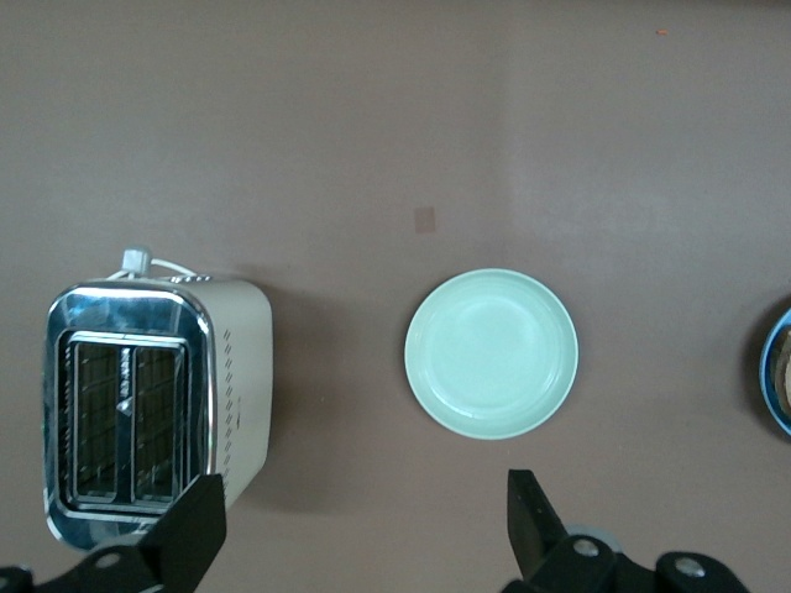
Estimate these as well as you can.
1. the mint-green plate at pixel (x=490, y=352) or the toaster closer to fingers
toaster
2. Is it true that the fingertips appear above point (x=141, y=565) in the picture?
yes
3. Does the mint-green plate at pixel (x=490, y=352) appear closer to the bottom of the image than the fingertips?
no
